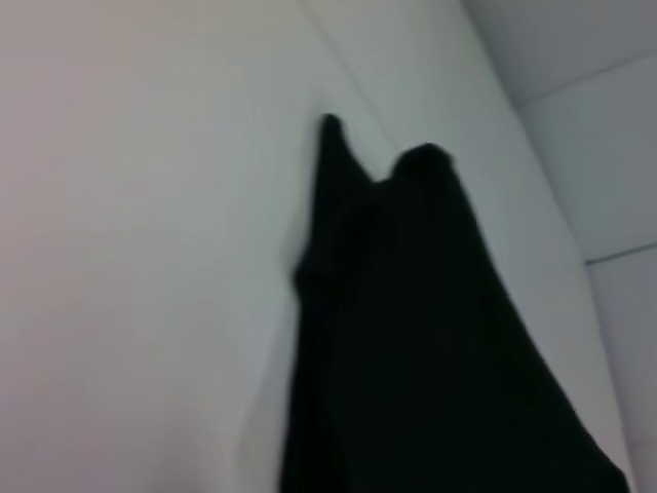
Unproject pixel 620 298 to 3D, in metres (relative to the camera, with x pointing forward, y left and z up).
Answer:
(1.156, -0.547, -0.089)

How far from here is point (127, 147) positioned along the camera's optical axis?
7.85 inches

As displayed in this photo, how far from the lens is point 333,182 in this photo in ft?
1.069

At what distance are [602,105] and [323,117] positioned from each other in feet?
2.735

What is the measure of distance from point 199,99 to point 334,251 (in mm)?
97

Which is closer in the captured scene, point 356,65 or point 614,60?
point 356,65

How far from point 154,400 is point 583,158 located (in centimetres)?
107.3

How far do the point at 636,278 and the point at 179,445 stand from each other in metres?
1.159

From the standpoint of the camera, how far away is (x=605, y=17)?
3.037 ft

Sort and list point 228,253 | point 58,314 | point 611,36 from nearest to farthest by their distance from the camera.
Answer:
point 58,314 < point 228,253 < point 611,36

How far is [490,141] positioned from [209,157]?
1.954 ft

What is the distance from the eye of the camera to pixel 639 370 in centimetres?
106.0

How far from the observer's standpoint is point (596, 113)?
103.8 cm

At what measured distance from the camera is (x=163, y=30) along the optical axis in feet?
0.779

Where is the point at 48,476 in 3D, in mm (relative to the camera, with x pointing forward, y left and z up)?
(143, 62, -51)

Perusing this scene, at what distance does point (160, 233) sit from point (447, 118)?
46.0 cm

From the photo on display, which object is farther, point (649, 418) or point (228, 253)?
point (649, 418)

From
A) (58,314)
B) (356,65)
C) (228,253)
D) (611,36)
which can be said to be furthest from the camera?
(611,36)

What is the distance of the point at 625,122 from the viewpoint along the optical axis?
104.3 centimetres

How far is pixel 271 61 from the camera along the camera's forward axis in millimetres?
312

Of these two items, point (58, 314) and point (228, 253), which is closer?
point (58, 314)

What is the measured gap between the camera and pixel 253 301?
0.234 m

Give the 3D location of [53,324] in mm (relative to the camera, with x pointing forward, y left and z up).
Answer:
(156, 66, -18)
